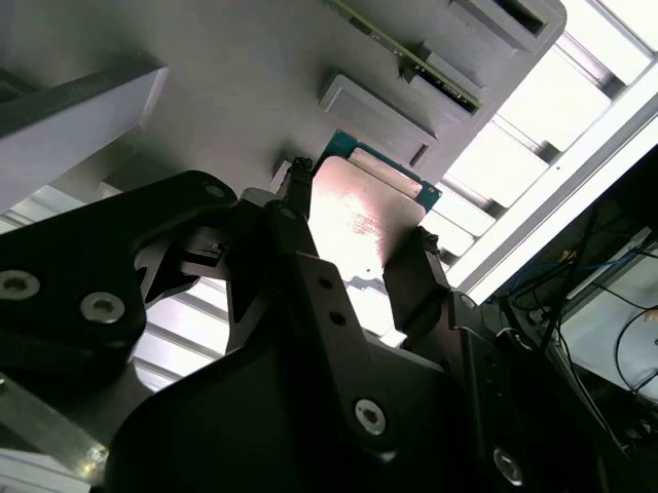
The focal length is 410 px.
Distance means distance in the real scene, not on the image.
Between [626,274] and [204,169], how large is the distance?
1238 mm

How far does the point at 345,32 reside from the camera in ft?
0.585

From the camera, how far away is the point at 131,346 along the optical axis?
0.208ft

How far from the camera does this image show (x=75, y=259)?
0.070m

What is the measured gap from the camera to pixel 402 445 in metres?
0.062

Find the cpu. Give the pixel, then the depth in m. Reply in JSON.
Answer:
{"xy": [361, 221], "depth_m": 0.150}

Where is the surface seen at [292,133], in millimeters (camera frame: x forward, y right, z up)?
(203, -17, 55)

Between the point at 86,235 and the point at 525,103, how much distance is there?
0.200 meters

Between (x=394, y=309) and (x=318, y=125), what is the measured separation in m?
0.102

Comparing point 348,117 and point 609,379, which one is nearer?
point 348,117

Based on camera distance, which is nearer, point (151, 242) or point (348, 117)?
point (151, 242)

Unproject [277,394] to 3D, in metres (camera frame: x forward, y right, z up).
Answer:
(0.068, -0.008, -0.025)

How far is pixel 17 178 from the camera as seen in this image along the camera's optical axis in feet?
0.384

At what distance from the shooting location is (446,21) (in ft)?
0.571

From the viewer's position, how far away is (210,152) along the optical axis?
209 millimetres

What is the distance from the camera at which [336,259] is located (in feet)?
0.515

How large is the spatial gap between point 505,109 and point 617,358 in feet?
4.654
